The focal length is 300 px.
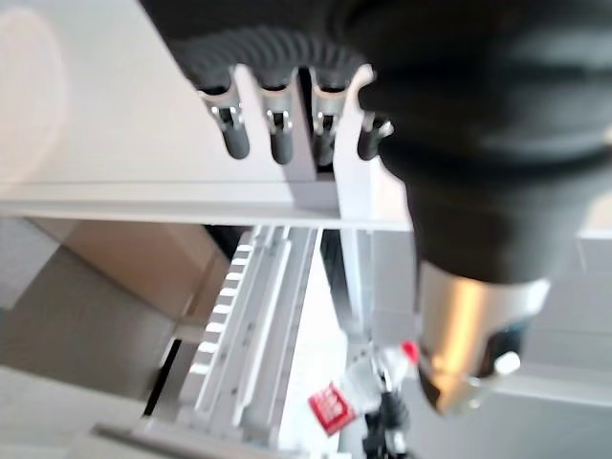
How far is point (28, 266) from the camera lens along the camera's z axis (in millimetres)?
719

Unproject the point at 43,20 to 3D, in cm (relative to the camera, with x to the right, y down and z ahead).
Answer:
(-26.3, -22.1, 28.6)

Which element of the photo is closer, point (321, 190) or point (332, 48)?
point (332, 48)

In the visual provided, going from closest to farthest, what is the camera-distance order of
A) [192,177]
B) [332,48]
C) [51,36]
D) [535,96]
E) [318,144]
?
[535,96] → [332,48] → [318,144] → [51,36] → [192,177]

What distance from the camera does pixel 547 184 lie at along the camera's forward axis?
0.05 metres

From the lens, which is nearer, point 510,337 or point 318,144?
point 510,337

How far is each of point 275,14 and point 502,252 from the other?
0.07 meters

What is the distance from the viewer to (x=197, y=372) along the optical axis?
0.41m

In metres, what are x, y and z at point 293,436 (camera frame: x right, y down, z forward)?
(-0.026, 0.247, 0.390)

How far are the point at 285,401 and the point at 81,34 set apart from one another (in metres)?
0.45

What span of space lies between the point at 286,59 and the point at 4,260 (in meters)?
0.93

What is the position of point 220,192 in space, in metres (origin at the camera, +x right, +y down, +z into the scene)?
(-0.132, -0.077, 0.426)

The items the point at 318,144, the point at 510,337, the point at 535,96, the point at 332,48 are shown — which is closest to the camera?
the point at 535,96

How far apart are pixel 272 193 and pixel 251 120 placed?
10.2cm

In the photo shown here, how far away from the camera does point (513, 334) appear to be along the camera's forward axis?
0.09 m

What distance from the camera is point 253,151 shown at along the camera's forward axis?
0.36 metres

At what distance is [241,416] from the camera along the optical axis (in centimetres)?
36.8

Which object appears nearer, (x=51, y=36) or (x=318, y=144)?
(x=318, y=144)

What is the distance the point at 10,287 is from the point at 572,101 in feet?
3.24

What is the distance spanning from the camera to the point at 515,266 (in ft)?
0.23

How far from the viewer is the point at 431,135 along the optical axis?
0.186ft

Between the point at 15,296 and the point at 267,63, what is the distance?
937 mm

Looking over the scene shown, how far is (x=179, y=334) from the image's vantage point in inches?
41.55
